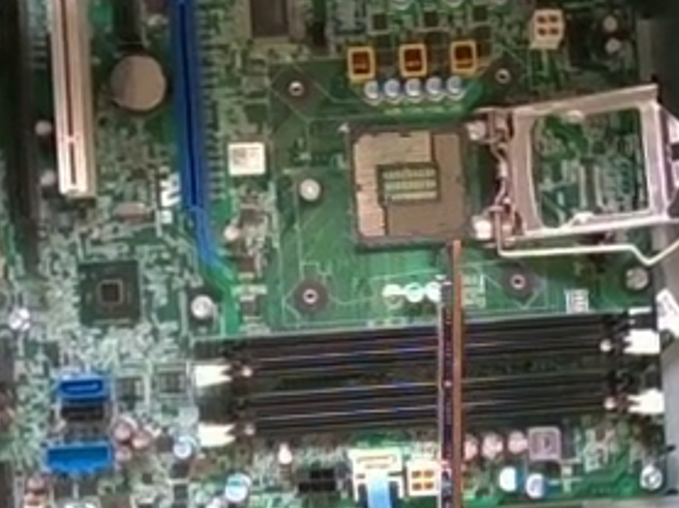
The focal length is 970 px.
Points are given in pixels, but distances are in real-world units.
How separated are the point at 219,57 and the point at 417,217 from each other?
0.092 metres

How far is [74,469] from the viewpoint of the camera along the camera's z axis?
341 millimetres

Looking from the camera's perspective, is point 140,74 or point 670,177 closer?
point 670,177

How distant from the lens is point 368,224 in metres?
0.349

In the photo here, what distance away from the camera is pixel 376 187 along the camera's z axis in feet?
1.148

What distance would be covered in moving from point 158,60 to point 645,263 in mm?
190

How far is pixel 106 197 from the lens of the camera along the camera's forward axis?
35.4 centimetres

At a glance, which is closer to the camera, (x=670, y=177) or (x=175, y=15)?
(x=670, y=177)

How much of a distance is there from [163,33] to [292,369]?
0.129 metres

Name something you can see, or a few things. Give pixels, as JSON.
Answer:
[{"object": "ram", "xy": [449, 465]}]

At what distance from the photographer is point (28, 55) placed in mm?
355

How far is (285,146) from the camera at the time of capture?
353 millimetres

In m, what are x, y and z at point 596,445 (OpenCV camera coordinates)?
(0.093, 0.069, 0.341)

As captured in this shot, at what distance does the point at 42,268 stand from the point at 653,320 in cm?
21.6

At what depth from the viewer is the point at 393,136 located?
351mm

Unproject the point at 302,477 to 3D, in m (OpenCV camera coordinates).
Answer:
(-0.013, 0.078, 0.335)

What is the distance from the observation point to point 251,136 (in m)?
0.354
